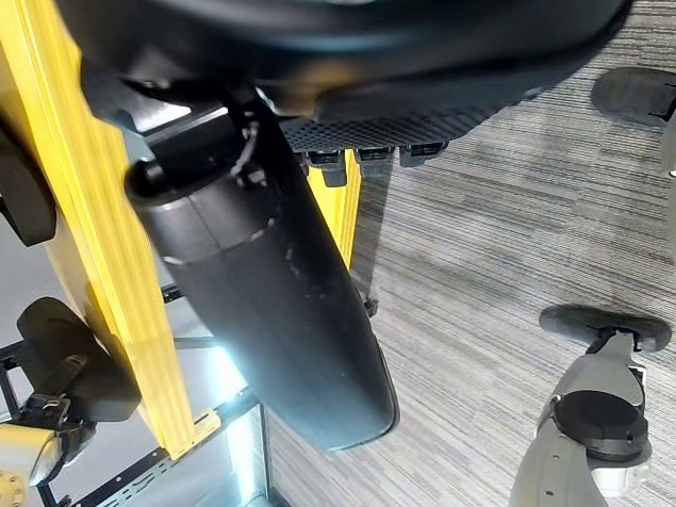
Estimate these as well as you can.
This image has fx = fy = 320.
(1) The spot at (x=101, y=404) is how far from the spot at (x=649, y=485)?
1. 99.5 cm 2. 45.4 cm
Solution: 1
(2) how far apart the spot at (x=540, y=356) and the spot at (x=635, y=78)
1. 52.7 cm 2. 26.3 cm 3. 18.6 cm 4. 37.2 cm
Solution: 1
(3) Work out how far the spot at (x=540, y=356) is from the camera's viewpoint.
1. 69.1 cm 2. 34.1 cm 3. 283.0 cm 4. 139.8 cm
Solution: 1
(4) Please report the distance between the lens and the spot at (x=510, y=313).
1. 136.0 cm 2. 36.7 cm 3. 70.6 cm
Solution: 3
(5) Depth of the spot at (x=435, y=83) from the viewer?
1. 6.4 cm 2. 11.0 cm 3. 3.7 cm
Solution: 1
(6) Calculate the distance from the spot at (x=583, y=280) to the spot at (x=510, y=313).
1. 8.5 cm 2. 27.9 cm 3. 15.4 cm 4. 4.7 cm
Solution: 3
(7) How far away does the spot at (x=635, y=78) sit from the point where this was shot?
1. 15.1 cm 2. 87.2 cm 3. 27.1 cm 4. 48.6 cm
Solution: 4
